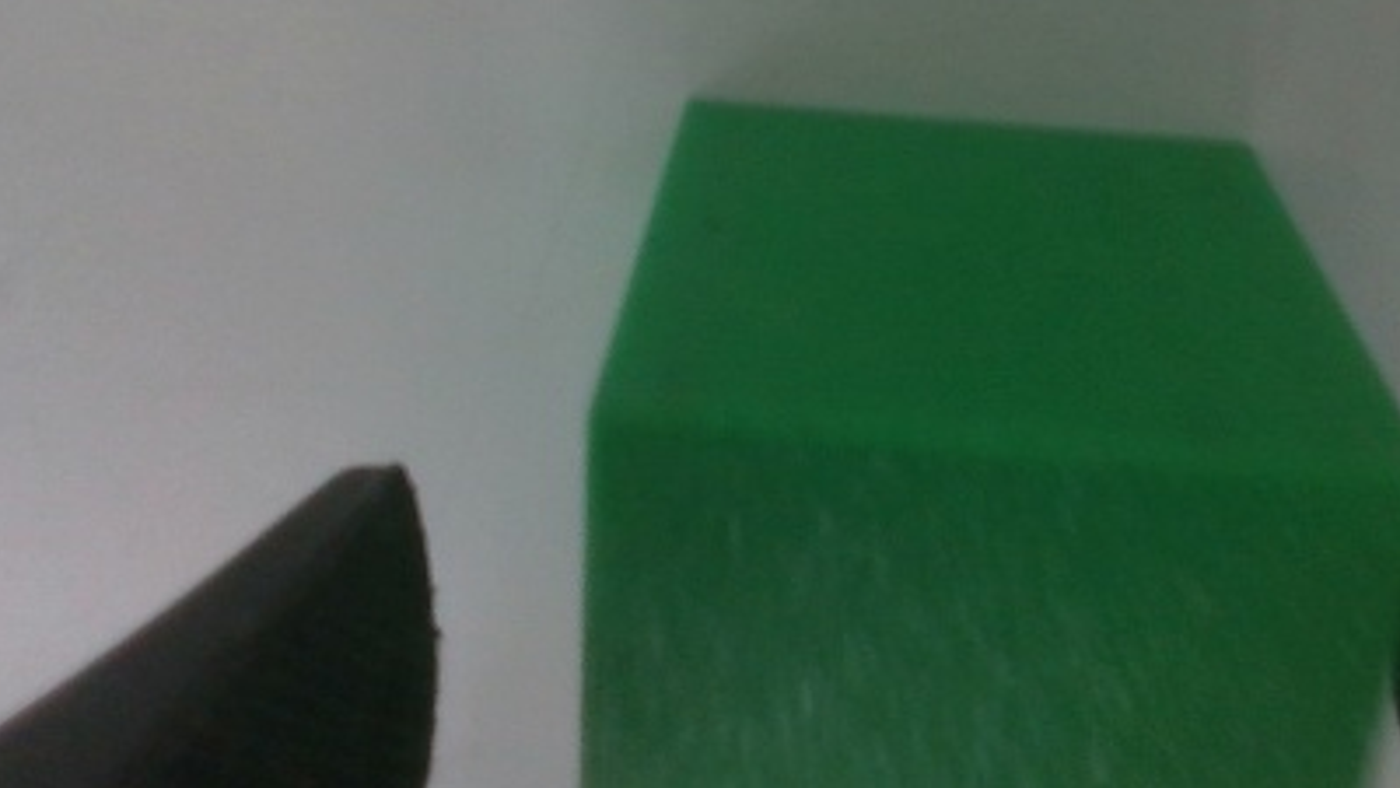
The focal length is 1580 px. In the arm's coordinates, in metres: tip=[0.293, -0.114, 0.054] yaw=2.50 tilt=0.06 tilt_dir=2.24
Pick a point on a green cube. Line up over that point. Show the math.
Green cube: pixel (999, 457)
Going straight down, the gripper lands at: (926, 585)
Gap right in the picture ~ 0.003 m
Gap up in the picture ~ 0.021 m
Picture right, in the arm's axes = (cos(yaw), sin(yaw)) = (cos(2.50), sin(2.50)) = (-0.801, 0.598)
Picture up, in the arm's axes = (-sin(yaw), cos(yaw)) = (-0.598, -0.801)
Move = gap right * picture right + gap up * picture up = 0.003 * (-0.801, 0.598) + 0.021 * (-0.598, -0.801) = (-0.015, -0.015) m
New position = tip + move = (0.293, -0.114) + (-0.015, -0.015) = (0.278, -0.129) m
Length of the move = sqrt((-0.015)**2 + (-0.015)**2) = 0.021 m
Lined up to begin with (within 0.02 m)? 0.021 >= 0.02, so no
